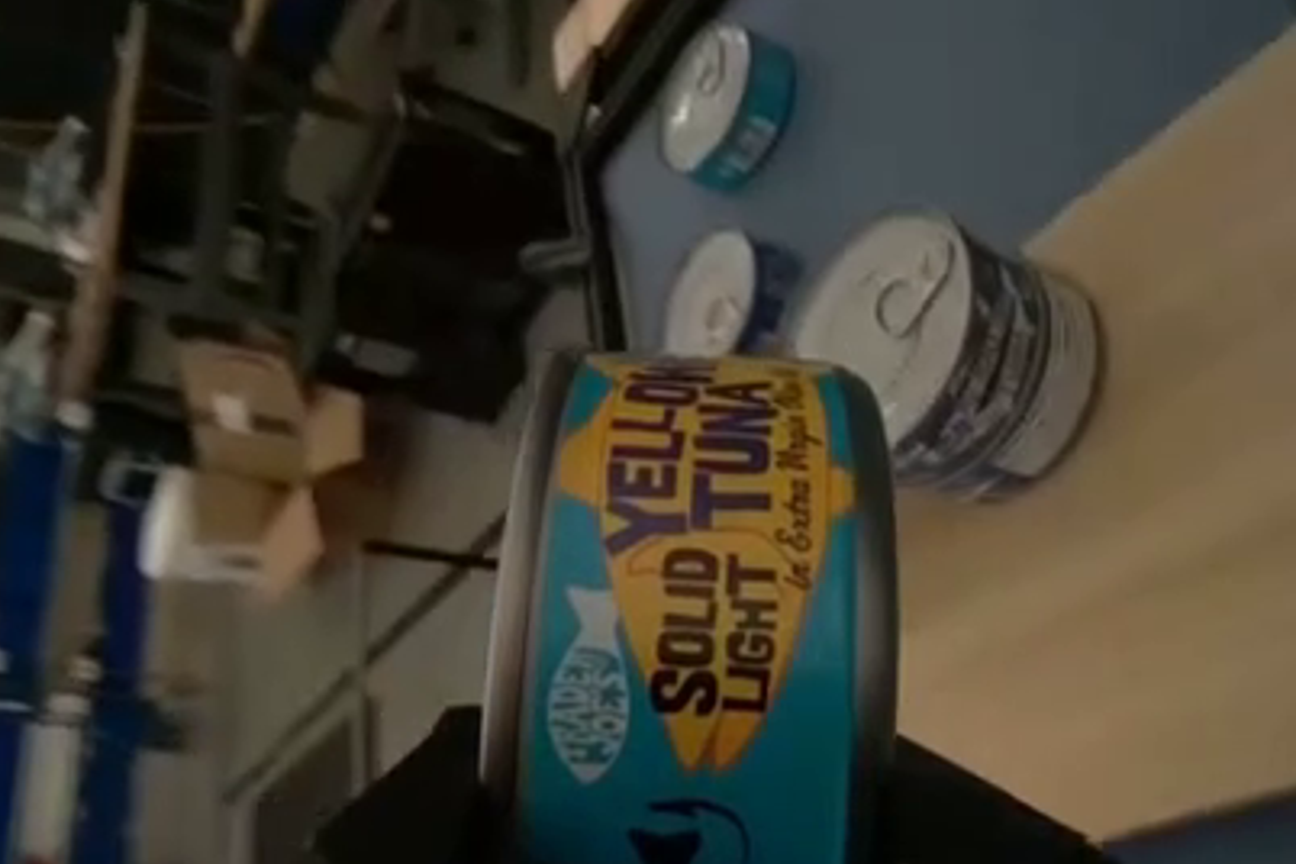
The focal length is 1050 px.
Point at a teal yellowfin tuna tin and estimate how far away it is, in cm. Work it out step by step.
Pixel: (681, 717)
Edges: (484, 711), (889, 739)
Size in pixels = √((889 - 484)² + (739 - 711)²) = 406 px
Physical size ≈ 3.4 cm
Distance = focal length · physical size / size in pixels = 1050 · 3.4 / 406 = 8.8 cm
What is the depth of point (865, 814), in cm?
8.6
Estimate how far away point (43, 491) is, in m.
4.87
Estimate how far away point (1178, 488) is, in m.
0.30
